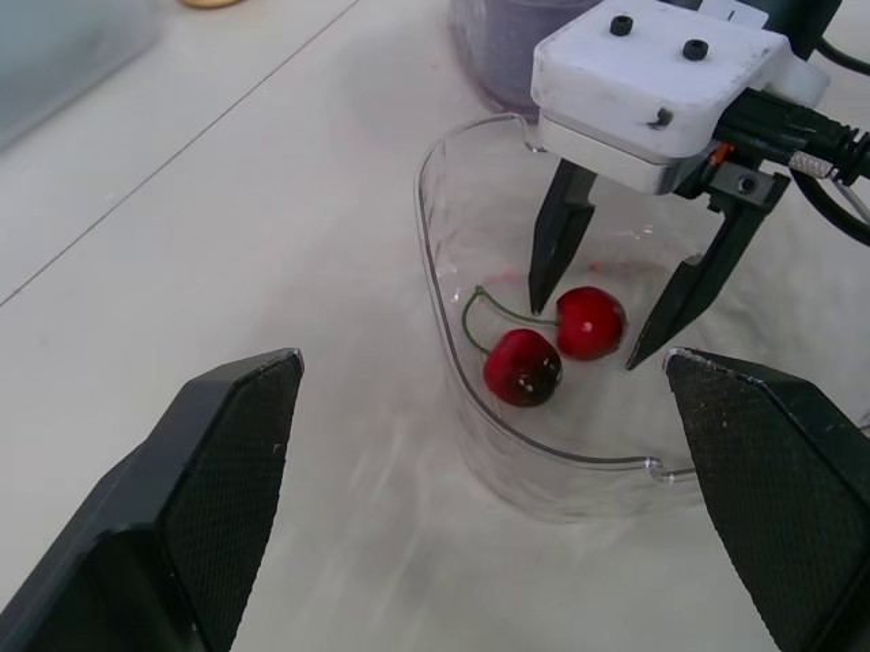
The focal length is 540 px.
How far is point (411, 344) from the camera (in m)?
0.238
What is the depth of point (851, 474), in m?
0.059
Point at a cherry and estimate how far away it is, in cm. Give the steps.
Position in the image: (593, 325)
Opposite edges: (590, 287), (592, 359)
Size in pixels = √((592 − 590)² + (359 − 287)²) = 72 px
True size ≈ 3.0 cm
Distance from the camera = focal length × true size / size in pixels = 540 × 3.0 / 72 = 22.5 cm
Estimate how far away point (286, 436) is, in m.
0.093
